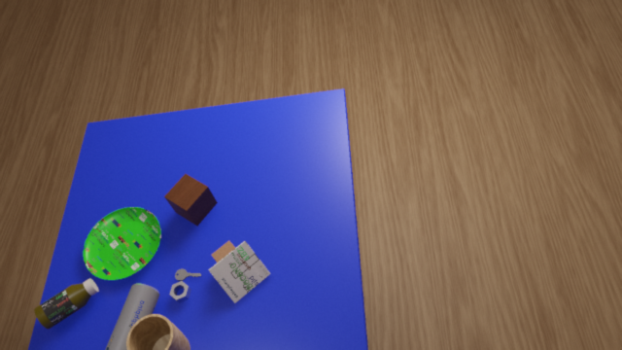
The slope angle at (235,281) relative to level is 39°.
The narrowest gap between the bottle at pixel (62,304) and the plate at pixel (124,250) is 0.01 m.
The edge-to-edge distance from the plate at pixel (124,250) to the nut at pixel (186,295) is 0.07 m.
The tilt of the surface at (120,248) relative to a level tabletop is 0°.
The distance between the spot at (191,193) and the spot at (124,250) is 0.18 m.
